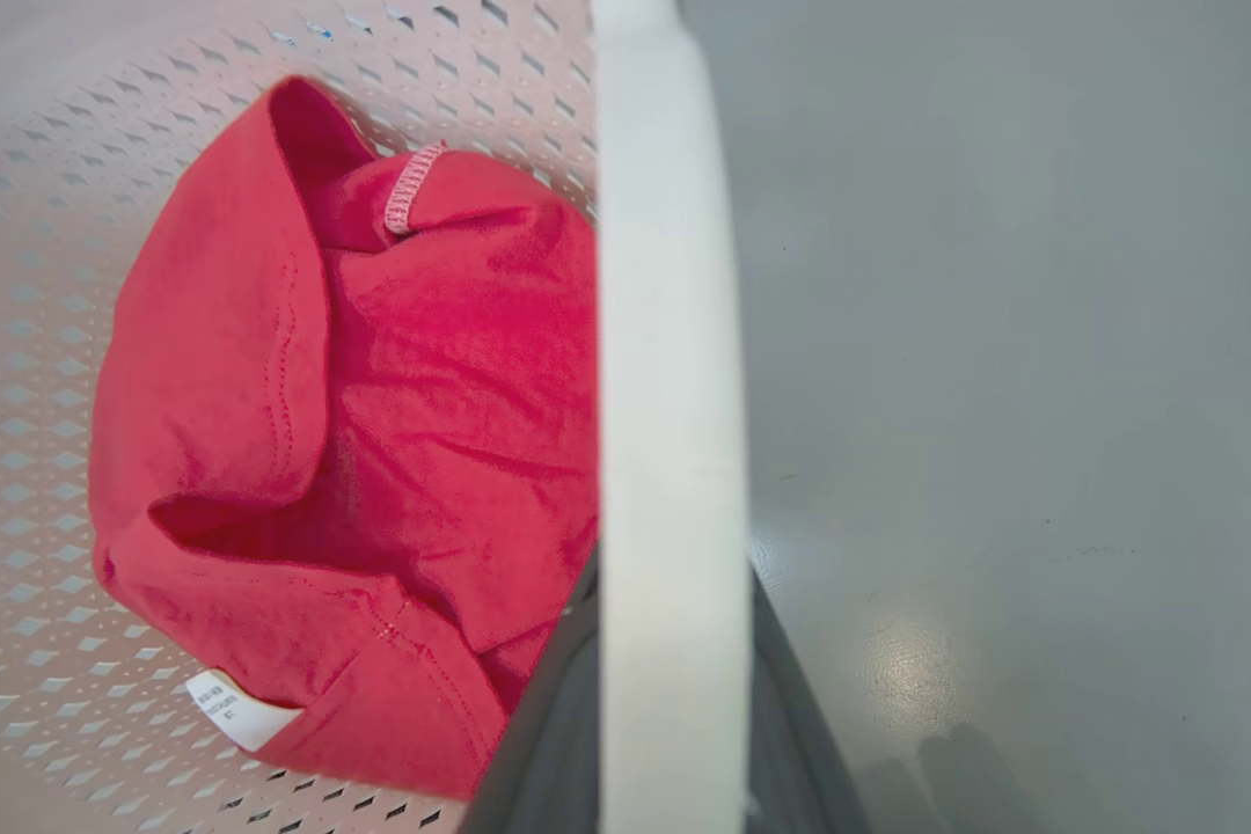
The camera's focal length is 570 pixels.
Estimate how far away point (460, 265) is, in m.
0.14
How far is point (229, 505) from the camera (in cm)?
13.9
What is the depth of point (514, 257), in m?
0.14
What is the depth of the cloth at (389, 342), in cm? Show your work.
Actual span ≈ 15.6 cm
Opposite edges: (243, 688), (469, 153)
Apparent span = √((469 − 243)² + (688 − 153)²) = 581 px
Distance from the camera = focal length × actual span / apparent span = 570 × 15.6 / 581 = 15.3 cm
